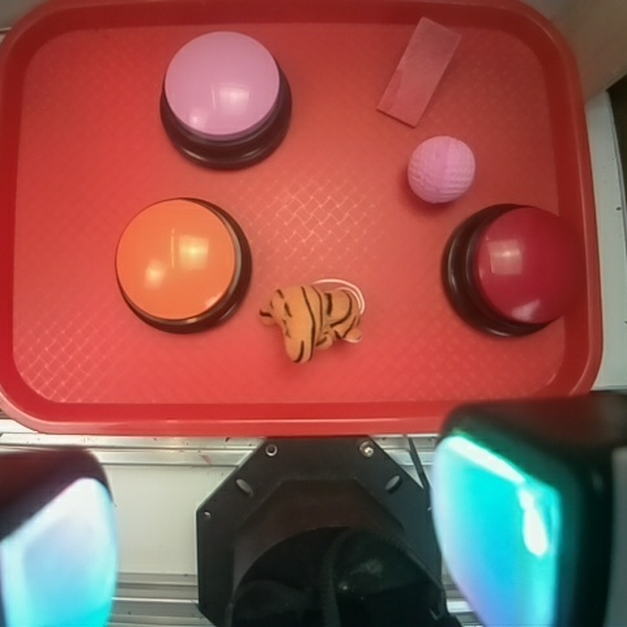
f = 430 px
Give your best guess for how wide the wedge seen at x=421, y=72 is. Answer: approximately 3.0 centimetres
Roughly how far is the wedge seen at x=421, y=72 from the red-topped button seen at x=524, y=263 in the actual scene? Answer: approximately 14.4 centimetres
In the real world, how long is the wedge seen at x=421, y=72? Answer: approximately 6.6 centimetres
